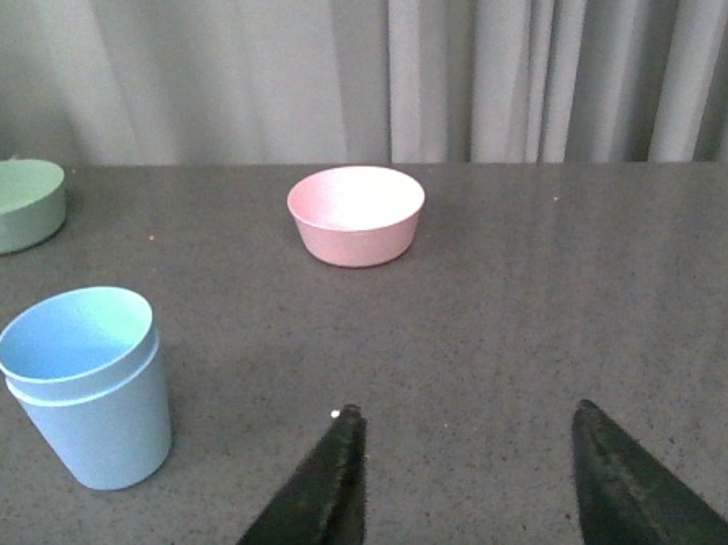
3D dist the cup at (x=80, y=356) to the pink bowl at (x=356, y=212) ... 306 millimeters
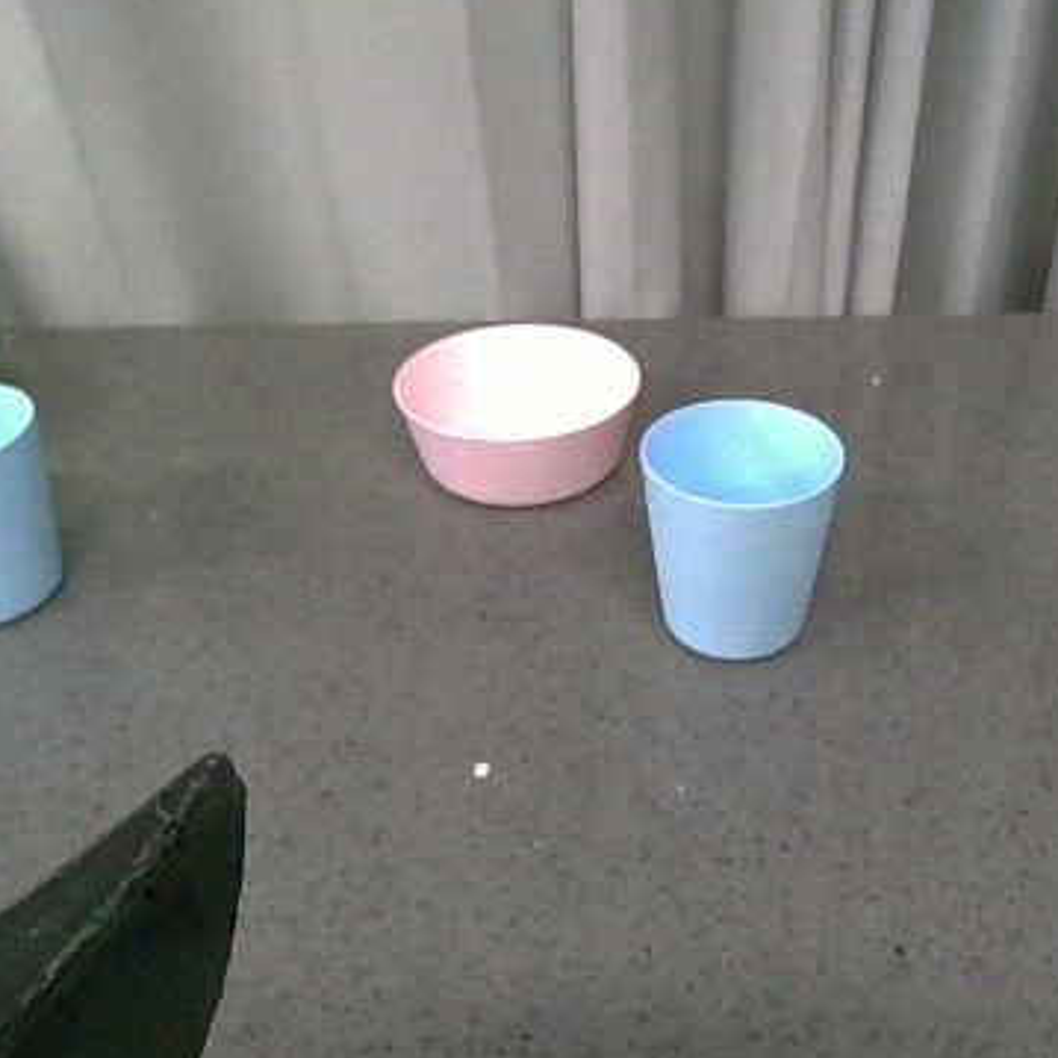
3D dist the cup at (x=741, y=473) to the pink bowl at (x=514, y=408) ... 186 millimeters
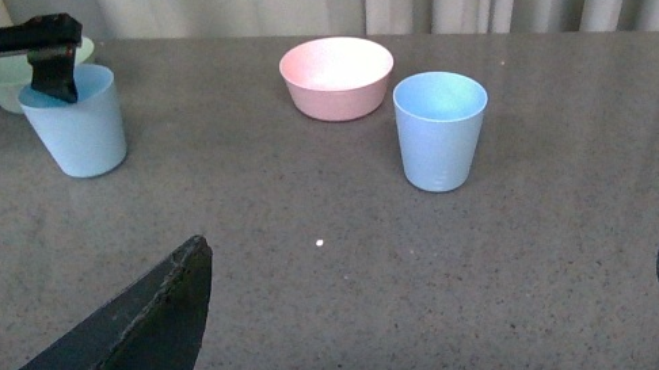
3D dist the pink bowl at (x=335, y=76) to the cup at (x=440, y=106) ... 186 millimeters
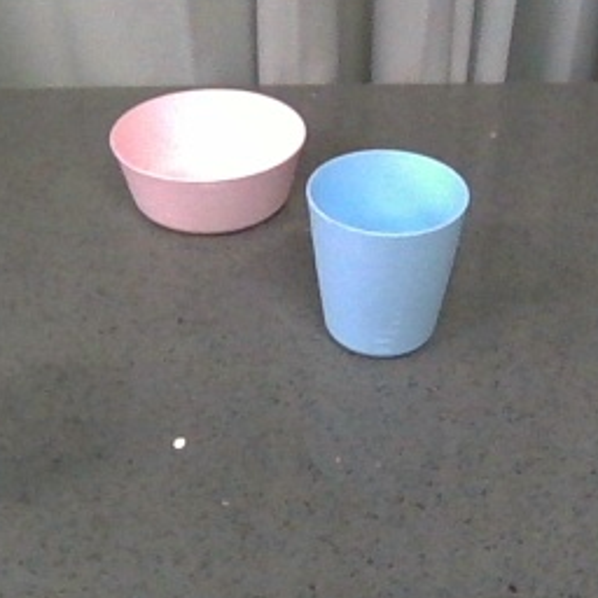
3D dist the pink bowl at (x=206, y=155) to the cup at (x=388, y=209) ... 187 millimeters
